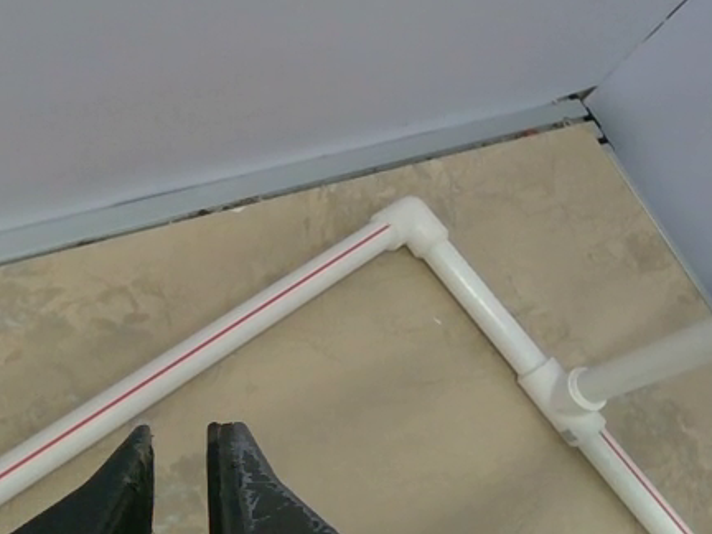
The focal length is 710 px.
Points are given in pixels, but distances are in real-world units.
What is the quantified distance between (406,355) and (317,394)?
85mm

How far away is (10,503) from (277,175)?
1.094 feet

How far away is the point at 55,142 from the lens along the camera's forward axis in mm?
432

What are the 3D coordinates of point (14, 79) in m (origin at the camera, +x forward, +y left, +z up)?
(0.367, 0.185, 0.103)

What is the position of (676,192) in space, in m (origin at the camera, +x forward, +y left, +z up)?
(0.787, -0.317, 0.073)

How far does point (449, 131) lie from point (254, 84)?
266mm

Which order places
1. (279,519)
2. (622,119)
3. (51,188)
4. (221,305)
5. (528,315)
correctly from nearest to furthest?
(279,519) < (51,188) < (221,305) < (528,315) < (622,119)

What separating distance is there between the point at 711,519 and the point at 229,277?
1.428 ft

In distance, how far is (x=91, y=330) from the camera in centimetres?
47.0

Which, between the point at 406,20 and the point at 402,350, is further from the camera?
the point at 402,350

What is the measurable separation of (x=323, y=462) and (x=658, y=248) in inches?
16.57

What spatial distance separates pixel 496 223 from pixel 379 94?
0.16m

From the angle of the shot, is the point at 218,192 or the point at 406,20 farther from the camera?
the point at 218,192

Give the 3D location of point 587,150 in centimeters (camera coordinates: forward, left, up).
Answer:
(76.5, -22.5, 11.4)

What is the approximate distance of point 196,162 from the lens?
54.4 centimetres

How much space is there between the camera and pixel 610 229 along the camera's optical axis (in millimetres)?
724

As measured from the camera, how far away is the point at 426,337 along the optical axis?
58.1cm

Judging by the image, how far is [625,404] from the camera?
0.63 metres

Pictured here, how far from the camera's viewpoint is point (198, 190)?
0.56 metres

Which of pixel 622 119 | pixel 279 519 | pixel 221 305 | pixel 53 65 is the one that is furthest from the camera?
pixel 622 119

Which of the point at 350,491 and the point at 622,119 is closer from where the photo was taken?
the point at 350,491

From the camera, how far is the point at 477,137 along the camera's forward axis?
0.72 m

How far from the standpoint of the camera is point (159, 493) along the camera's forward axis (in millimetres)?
438
